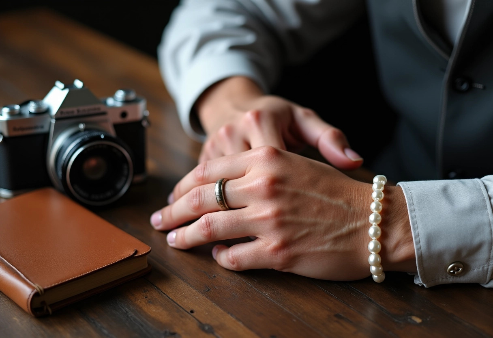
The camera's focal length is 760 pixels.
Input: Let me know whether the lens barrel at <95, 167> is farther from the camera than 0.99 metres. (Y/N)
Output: N
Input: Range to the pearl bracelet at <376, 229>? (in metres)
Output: 0.500 metres
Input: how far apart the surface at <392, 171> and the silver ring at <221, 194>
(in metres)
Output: 0.296 metres
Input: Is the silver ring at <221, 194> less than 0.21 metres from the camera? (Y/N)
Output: N
